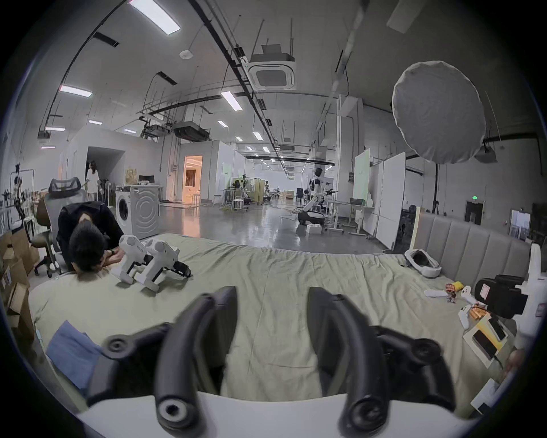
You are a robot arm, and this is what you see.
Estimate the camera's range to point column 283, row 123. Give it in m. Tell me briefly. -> Depth: 6.73 metres.
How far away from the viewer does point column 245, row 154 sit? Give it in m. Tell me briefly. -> Maybe 7.49 metres.
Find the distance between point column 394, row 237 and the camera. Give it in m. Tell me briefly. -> I'd say 2.32 metres.
